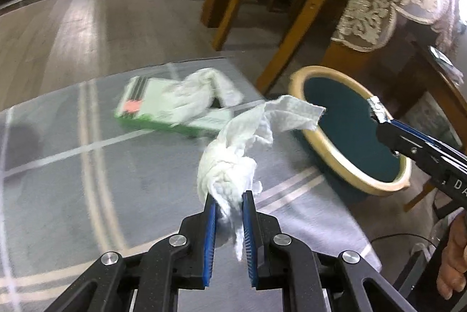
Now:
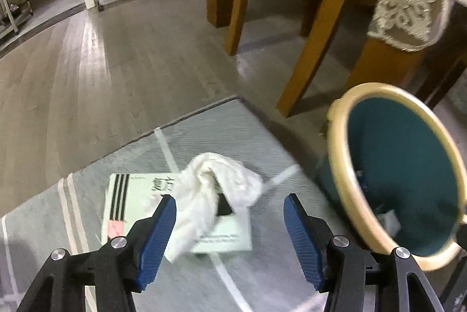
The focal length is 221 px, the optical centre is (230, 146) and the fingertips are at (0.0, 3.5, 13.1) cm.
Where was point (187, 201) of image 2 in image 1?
[193, 89]
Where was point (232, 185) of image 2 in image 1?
[223, 89]
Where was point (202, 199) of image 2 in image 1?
[203, 92]
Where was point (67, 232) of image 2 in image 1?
[81, 114]
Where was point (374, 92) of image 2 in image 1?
[326, 73]
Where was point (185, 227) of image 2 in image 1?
[188, 105]
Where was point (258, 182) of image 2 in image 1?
[240, 94]
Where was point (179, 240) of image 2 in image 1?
[182, 112]
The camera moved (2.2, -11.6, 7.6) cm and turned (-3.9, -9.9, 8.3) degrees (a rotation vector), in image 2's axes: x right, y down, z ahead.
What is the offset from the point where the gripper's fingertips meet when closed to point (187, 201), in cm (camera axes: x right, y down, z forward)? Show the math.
Same point in image 1: (193, 89)
Lens distortion: small
Corrected for the turn = (193, 89) rotated by (3.9, 9.9, -8.3) degrees = (222, 77)
Disparity in y = 77 - 201 = -124 px
Pixels from centre = 77 - 146 = -69 px
Depth = (focal length × move down - pixels from centre × move ahead) / disparity = (221 × (-11.6) - (-69) × 7.6) / (-124) = (-2563.6 - (-524.4)) / (-124) = -2039.2 / (-124) = 16.4 cm
Right of the camera ≈ -3.3 cm
Down from the camera ≈ 4.3 cm
From the fingertips = (right, down, depth) - fingertips = (-3.3, 4.3, 16.4) - (0.0, 3.5, 13.1) = (-3.3, 0.8, 3.3) cm
Would the fingertips close on that exact spot? no
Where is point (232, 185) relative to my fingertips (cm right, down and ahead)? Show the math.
Same point in image 1: (223, 89)
Lens distortion: small
Corrected for the turn = (223, 89) rotated by (3.9, 9.9, -8.3) degrees = (252, 71)
Disparity in y = 71 - 185 = -114 px
Pixels from centre = 71 - 146 = -75 px
Depth = (focal length × move down - pixels from centre × move ahead) / disparity = (221 × (-11.6) - (-75) × 7.6) / (-114) = (-2563.6 - (-570)) / (-114) = -1993.6 / (-114) = 17.5 cm
Right of the camera = (x - centre x) × depth / focal length = (232 - 230) × 17.5 / 221 = 0.2 cm
Down from the camera = (y - centre y) × depth / focal length = (185 - 146) × 17.5 / 221 = 3.1 cm
From the fingertips = (right, down, depth) - fingertips = (0.2, 3.1, 17.5) - (0.0, 3.5, 13.1) = (0.2, -0.4, 4.4) cm
Would the fingertips close on that exact spot? no
